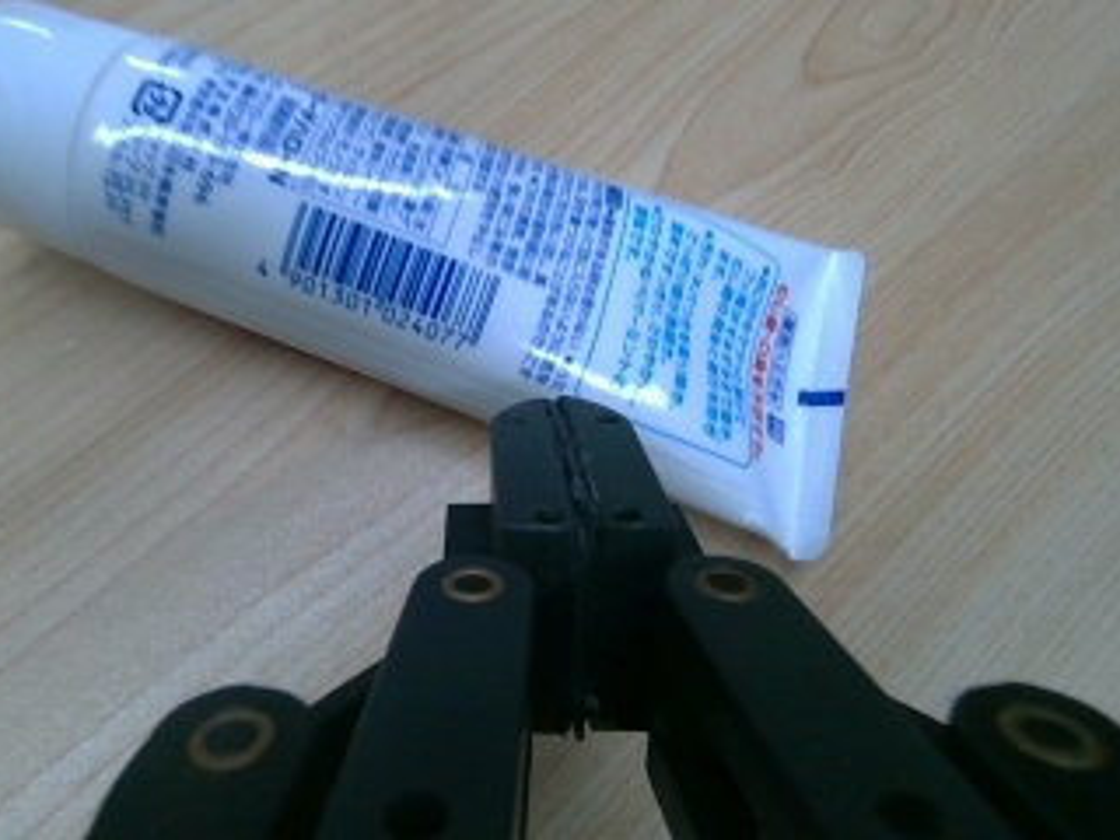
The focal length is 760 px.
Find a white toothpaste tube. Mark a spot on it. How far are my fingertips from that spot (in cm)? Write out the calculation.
Where the fingertips would meet: pixel (540, 434), depth ~ 11.2 cm
White toothpaste tube: pixel (491, 278), depth ~ 11.6 cm
Ahead = object depth - fingertip depth = 11.6 - 11.2 = 0.4 cm
Right of the fingertips ~ -0.7 cm
Down from the fingertips ~ -2.4 cm
Straight-line distance = sqrt(ahead**2 + right**2 + down**2) = sqrt(0.4**2 + (-0.7)**2 + (-2.4)**2) = 2.5 cm
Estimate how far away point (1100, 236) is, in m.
0.160
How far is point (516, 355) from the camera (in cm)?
11.8
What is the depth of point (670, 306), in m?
0.125
